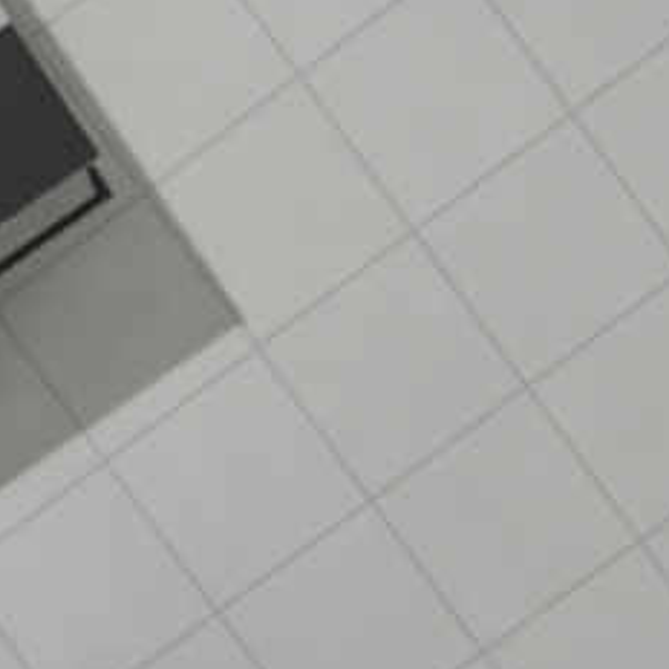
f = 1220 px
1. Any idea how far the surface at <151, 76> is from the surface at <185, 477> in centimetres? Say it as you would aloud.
Five centimetres
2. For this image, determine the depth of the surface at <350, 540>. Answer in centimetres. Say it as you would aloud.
Sixteen centimetres
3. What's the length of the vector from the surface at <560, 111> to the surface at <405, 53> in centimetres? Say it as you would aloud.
Two centimetres
